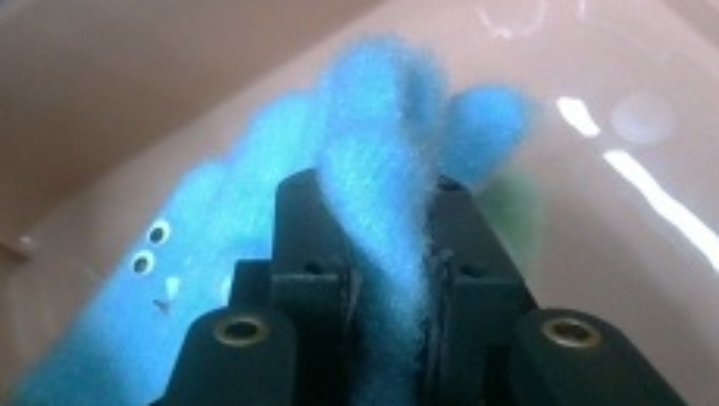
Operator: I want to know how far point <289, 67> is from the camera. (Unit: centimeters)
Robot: 22.9
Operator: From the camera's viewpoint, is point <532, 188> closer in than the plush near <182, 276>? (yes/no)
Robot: No.
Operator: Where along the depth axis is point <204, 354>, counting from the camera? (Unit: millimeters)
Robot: 67
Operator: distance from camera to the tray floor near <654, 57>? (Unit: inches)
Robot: 7.8
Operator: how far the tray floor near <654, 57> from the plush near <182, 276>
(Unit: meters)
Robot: 0.147
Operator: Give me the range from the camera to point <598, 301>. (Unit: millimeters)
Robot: 175
